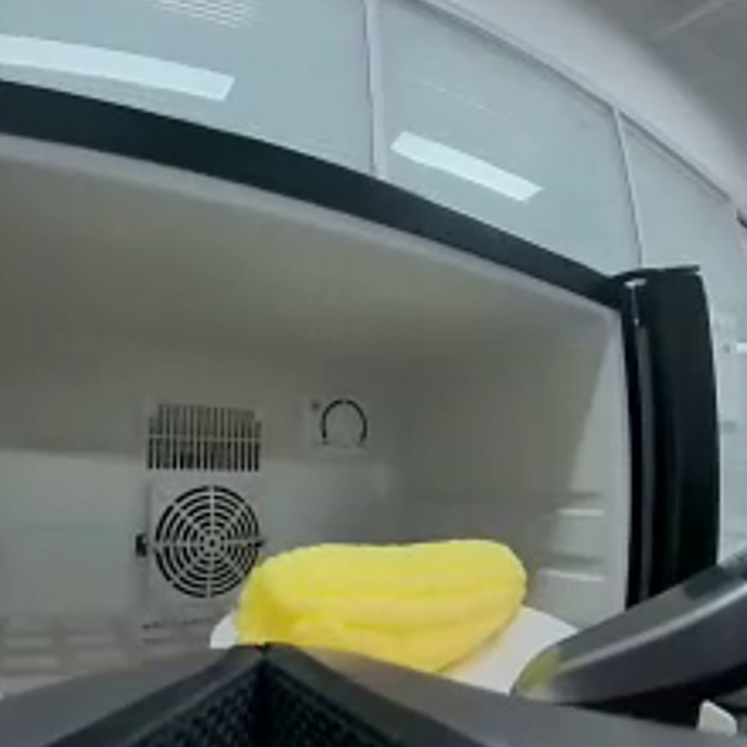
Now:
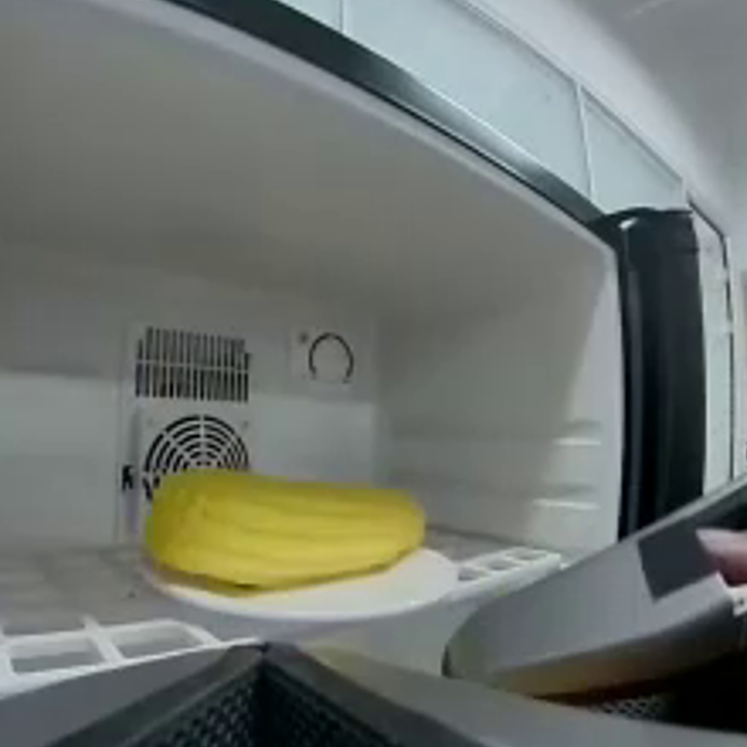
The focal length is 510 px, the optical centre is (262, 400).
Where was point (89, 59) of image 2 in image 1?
[48, 203]
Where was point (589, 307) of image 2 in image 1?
[593, 374]
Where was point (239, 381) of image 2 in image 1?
[250, 451]
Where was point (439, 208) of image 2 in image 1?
[419, 292]
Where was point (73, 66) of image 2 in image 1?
[36, 208]
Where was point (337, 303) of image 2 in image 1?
[349, 369]
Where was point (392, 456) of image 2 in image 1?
[405, 519]
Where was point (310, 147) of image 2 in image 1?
[273, 254]
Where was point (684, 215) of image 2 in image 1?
[697, 267]
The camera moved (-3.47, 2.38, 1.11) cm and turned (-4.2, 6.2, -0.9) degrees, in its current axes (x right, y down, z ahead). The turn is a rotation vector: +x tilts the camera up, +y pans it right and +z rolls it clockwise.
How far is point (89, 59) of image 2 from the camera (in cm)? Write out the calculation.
Match in image 1: (48, 203)
Lens distortion: too large to triangulate
Estimated depth: about 13.1 cm
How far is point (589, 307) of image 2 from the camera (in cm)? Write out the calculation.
Match in image 1: (593, 374)
Lens distortion: too large to triangulate
Estimated depth: about 28.9 cm
